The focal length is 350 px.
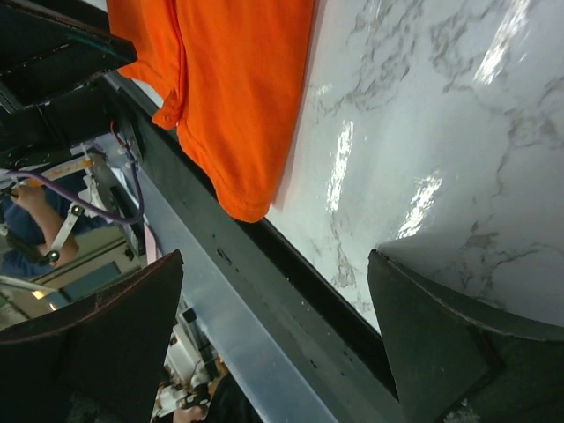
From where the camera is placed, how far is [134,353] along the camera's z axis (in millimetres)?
99

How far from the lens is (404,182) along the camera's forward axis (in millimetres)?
117

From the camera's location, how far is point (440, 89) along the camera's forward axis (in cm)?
9.2

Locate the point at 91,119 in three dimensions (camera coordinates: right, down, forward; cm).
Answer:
(-23.3, -11.4, 42.0)

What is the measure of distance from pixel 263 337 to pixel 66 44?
307 mm

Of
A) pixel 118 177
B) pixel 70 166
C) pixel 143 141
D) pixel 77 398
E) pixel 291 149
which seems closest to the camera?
pixel 77 398

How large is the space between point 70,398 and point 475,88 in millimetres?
115

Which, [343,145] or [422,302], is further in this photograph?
[343,145]

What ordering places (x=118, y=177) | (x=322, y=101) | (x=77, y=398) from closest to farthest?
(x=77, y=398)
(x=322, y=101)
(x=118, y=177)

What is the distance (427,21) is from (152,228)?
706mm

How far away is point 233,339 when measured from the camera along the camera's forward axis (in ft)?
1.70

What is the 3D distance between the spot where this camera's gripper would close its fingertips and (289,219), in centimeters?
5.5

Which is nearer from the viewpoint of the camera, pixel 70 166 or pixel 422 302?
pixel 422 302

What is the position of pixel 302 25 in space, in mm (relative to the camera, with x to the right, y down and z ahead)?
(8, -64, 117)

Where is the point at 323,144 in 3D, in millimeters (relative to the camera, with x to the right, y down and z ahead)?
(18, -28, 143)

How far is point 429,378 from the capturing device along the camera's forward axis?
0.09 m

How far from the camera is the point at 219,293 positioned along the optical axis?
44.2 cm

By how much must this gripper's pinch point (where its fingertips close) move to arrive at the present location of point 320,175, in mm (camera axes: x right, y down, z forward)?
(20, -37, 6)

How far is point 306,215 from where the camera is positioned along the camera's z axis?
18.2 cm

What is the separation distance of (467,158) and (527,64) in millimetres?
27

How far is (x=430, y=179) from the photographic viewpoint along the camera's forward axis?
4.24 inches

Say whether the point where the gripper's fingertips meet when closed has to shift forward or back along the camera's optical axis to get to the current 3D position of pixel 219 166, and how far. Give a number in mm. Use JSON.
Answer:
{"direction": "forward", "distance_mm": 43}

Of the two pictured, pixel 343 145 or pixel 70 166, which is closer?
pixel 343 145

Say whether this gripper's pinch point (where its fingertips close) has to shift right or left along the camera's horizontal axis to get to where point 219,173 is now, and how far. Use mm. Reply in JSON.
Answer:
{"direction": "left", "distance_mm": 32}

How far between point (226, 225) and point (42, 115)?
277 millimetres

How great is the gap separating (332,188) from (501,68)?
0.08 m

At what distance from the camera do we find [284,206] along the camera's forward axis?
7.81 inches
